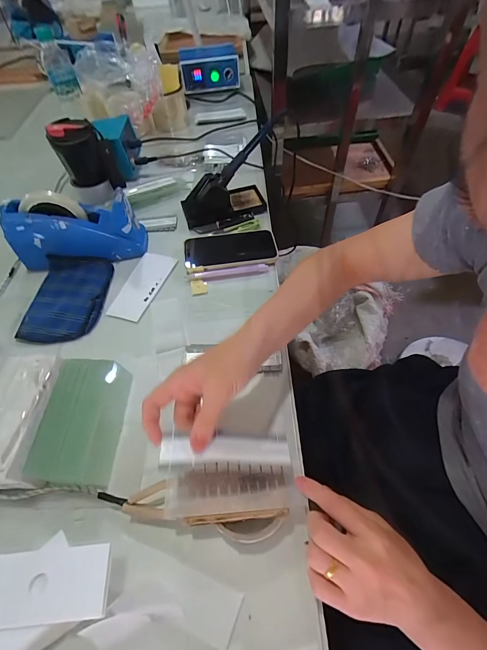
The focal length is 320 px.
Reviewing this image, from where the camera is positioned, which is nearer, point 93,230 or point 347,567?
point 347,567

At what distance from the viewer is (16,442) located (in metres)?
0.34

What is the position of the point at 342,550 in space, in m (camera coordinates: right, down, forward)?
(0.082, 0.187, 0.265)

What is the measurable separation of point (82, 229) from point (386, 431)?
0.58 meters

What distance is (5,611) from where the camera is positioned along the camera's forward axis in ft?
0.90

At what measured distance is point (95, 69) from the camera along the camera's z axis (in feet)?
2.28

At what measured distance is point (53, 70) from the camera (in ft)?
2.24

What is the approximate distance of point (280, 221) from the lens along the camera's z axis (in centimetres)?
136.6

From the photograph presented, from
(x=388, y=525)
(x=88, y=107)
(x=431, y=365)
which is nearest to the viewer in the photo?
(x=388, y=525)

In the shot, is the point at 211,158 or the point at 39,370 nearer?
the point at 39,370

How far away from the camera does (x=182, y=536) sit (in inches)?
13.13

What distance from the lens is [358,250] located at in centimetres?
40.6

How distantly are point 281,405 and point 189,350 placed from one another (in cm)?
15.2

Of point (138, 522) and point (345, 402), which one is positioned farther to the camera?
point (345, 402)

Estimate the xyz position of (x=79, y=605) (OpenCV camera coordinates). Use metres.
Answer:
(-0.141, 0.241, 0.274)

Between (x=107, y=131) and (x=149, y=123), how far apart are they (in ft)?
0.46

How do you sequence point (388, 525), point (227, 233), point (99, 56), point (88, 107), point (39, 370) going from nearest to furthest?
point (388, 525) < point (39, 370) < point (227, 233) < point (99, 56) < point (88, 107)

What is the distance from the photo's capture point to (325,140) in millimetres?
1423

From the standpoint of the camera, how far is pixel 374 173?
4.505 feet

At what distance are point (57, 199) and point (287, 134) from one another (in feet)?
2.75

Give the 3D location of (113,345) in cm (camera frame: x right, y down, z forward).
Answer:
(-19.1, 3.0, 47.0)

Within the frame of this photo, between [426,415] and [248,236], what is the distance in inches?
16.08

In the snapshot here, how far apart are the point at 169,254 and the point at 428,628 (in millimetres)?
573
